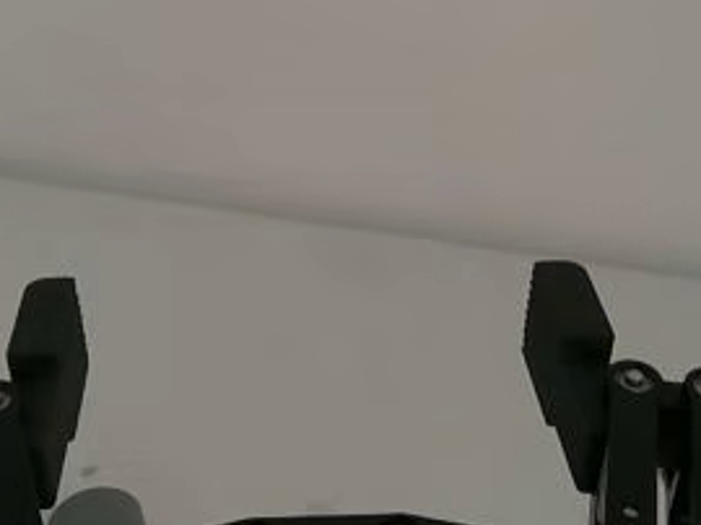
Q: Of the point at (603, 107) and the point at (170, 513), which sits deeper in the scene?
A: The point at (603, 107).
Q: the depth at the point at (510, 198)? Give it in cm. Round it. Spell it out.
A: Forty-six centimetres.
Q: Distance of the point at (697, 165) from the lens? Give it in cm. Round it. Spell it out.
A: Forty-four centimetres.
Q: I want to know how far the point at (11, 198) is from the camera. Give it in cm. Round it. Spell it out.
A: Forty-eight centimetres.
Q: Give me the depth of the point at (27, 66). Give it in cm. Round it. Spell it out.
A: Forty-six centimetres.
